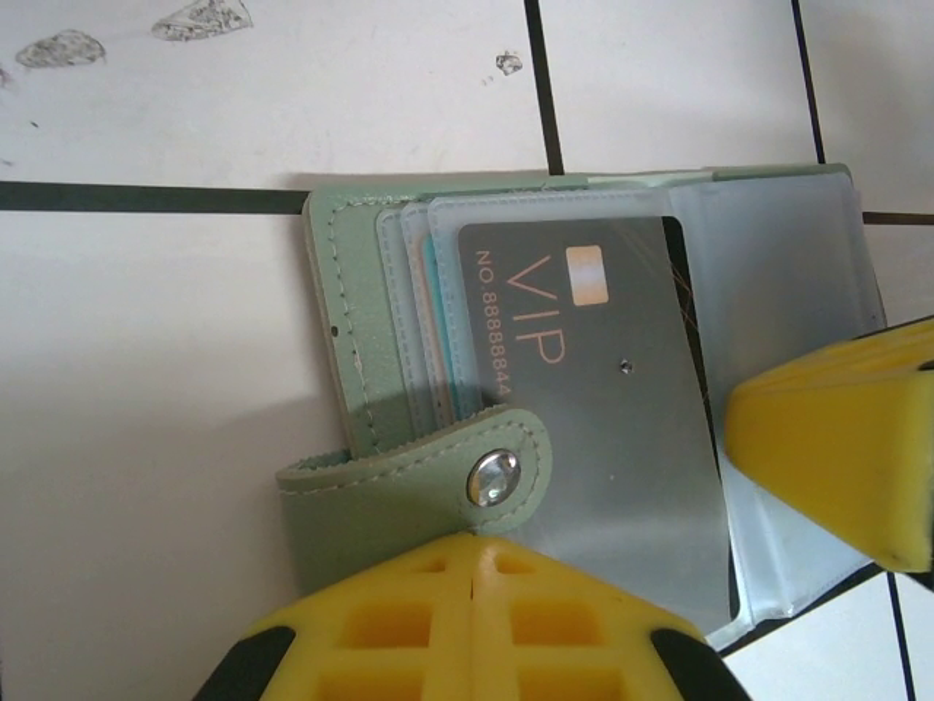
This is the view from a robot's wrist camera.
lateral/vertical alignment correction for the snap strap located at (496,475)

right 3 mm, then up 19 mm

